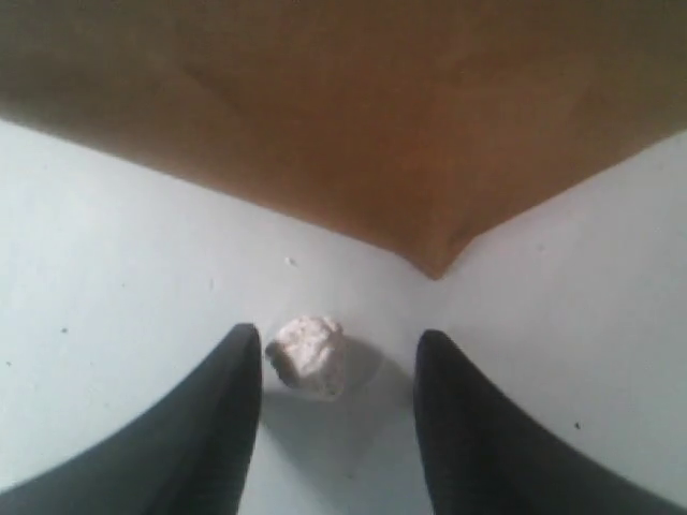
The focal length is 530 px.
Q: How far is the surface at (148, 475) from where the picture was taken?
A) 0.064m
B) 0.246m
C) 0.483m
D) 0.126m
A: A
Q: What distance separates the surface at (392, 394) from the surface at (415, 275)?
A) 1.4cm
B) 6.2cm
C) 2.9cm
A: C
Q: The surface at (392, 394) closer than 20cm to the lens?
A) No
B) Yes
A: B
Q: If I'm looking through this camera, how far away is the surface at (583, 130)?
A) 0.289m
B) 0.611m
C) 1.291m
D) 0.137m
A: D
